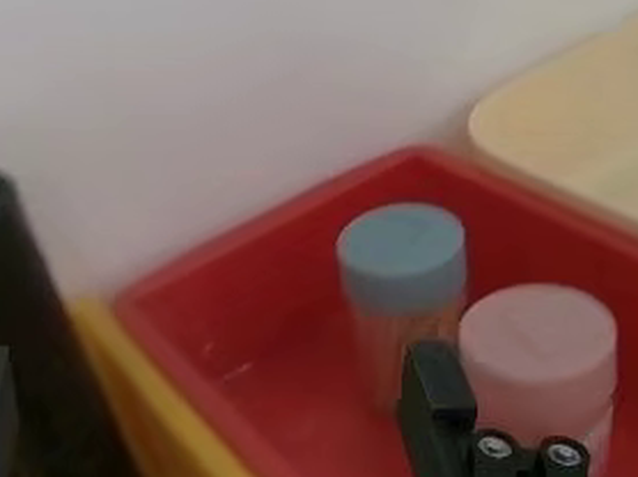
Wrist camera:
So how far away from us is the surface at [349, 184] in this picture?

0.454 m

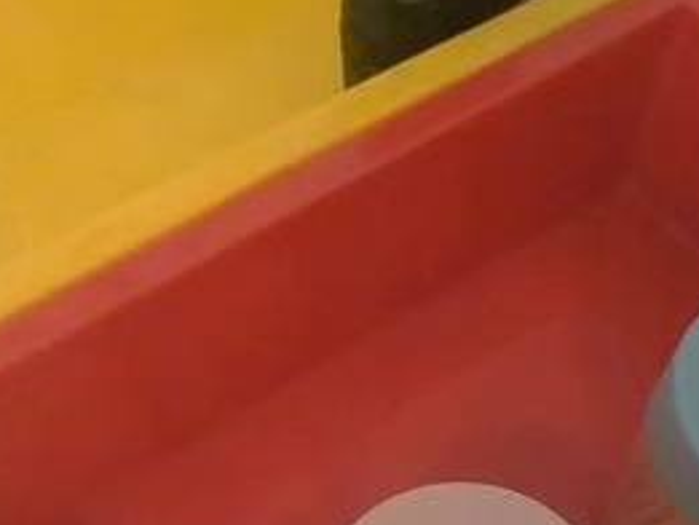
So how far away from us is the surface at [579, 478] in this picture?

0.256 m

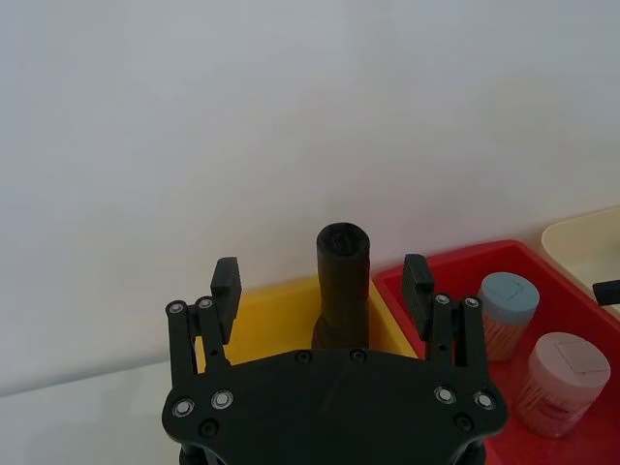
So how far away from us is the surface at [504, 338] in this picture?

0.359 m

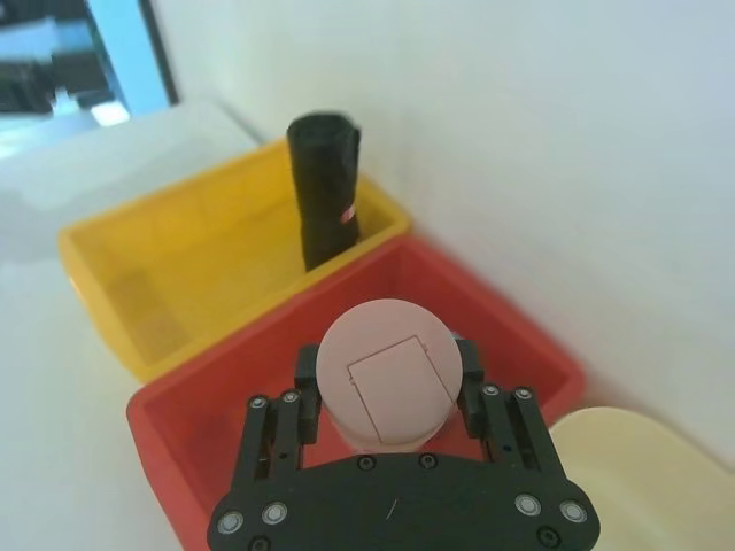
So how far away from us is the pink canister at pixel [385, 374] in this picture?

0.153 m

